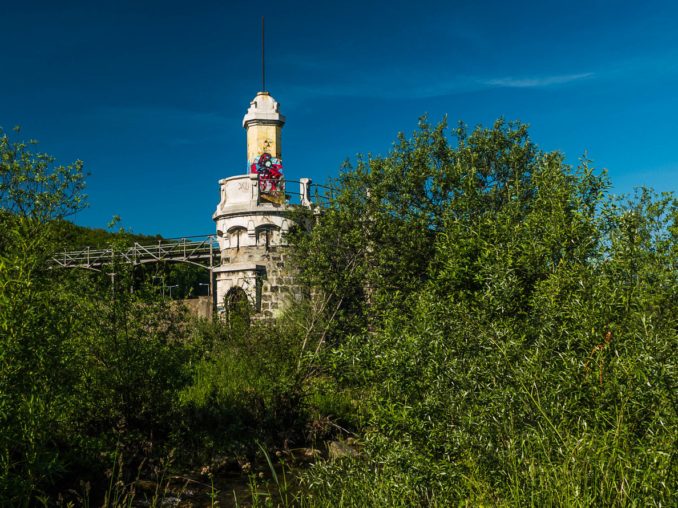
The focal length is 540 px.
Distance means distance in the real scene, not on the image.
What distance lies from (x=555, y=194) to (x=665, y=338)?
217 centimetres

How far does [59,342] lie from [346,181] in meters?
8.40

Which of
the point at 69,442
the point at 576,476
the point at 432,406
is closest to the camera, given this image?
the point at 576,476

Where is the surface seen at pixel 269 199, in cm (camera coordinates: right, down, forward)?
(-257, -199, 1984)

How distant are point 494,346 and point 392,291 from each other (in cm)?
559

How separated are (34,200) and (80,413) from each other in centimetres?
375

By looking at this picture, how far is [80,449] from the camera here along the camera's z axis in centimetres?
726

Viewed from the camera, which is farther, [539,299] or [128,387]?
[128,387]

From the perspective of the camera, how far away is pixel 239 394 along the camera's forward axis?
36.1 feet

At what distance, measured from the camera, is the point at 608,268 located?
527 centimetres

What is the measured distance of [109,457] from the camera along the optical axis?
7725mm

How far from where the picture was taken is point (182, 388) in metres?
8.83

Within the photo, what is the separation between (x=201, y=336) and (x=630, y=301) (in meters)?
10.1

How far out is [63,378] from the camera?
521 cm

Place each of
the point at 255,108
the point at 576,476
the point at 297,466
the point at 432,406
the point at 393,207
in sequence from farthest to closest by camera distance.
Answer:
the point at 255,108
the point at 393,207
the point at 297,466
the point at 432,406
the point at 576,476

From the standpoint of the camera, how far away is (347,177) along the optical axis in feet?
38.8

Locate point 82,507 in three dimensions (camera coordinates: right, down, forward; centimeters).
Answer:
(-325, 321, 659)

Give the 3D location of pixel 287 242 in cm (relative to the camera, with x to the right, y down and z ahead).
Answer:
(-147, -34, 1524)

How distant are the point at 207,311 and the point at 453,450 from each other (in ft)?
64.1

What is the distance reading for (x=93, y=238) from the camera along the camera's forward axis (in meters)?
40.1

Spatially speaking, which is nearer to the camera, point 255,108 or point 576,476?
point 576,476

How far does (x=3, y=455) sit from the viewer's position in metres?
3.36

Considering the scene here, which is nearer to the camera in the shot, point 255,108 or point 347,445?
point 347,445
